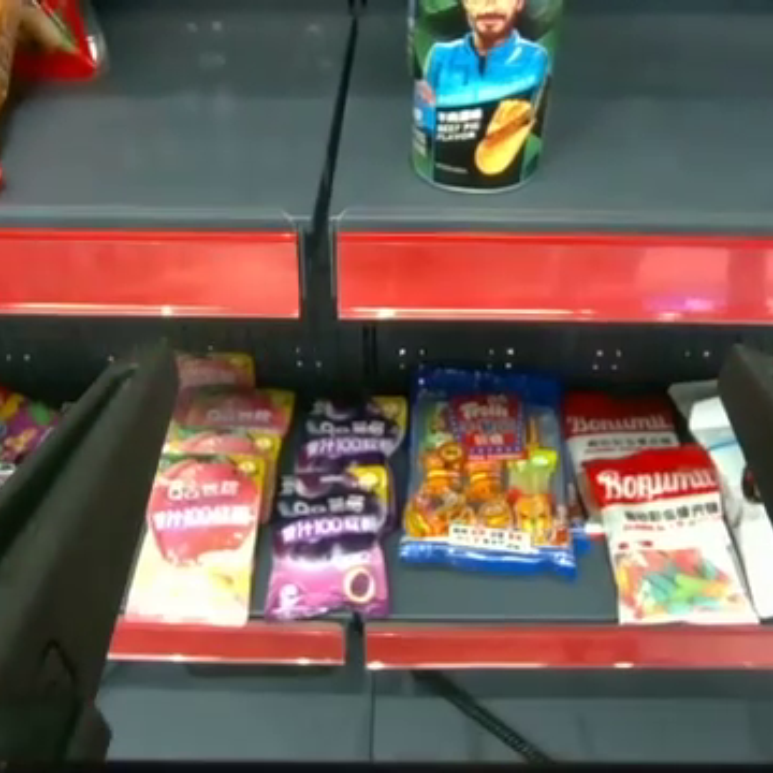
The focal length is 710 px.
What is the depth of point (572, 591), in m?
0.623
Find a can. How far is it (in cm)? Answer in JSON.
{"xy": [484, 41], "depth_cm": 29.1}
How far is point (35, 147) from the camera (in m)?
0.372
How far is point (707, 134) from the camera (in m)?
0.387
